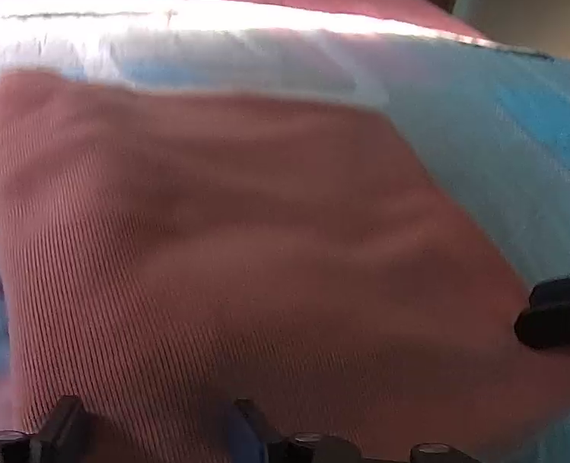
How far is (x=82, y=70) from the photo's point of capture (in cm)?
38.6

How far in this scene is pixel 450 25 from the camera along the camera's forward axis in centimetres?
153.0

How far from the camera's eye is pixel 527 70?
58.8 cm

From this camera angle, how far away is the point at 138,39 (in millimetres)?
441

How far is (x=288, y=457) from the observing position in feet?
0.33
